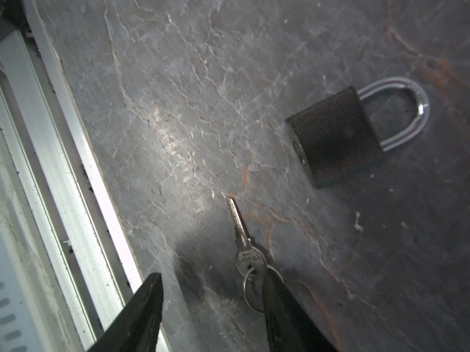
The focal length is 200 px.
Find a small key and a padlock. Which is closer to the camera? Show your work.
Small key: pixel (250, 258), depth ≈ 10.4 cm
Padlock: pixel (339, 147), depth ≈ 8.2 cm
Depths: 8.2 < 10.4
Answer: padlock
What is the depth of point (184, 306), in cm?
11.3
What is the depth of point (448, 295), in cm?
8.8
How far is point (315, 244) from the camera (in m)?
0.10
